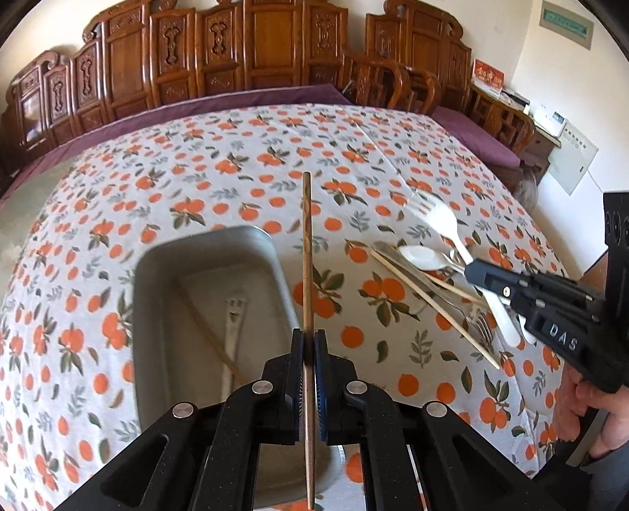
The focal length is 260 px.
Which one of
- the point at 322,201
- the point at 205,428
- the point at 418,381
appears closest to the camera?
the point at 205,428

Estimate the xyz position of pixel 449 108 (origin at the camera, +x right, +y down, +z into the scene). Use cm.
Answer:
(80.5, -89.1, 119.2)

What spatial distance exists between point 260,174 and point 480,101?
1480 millimetres

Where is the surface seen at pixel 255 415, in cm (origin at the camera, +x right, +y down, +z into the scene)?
(-1.8, 4.8, 6.6)

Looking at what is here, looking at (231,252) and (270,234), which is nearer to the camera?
(231,252)

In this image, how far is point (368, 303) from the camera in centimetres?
23.9

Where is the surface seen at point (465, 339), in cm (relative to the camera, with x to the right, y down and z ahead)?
(15.7, 8.3, 22.2)

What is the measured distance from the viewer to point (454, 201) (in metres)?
0.37

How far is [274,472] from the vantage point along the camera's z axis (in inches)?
5.47

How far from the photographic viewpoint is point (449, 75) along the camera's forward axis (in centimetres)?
106.2

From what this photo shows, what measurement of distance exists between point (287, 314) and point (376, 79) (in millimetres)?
904

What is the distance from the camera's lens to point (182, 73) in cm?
83.5

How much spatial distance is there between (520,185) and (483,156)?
0.77 m

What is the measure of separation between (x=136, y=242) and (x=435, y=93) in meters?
0.89

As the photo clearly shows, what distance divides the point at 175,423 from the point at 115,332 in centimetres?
20.7

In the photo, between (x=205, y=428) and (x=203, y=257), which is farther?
(x=203, y=257)

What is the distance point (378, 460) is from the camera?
0.05 meters

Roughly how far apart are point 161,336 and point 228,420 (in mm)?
177

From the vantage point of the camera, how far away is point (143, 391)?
0.13 metres

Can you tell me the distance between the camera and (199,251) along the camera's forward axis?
0.710 ft

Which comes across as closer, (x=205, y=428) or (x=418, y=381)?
(x=205, y=428)

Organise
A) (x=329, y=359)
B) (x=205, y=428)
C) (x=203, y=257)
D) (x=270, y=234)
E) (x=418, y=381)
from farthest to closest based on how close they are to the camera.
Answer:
(x=270, y=234) → (x=203, y=257) → (x=418, y=381) → (x=329, y=359) → (x=205, y=428)

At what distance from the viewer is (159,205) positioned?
0.986 feet
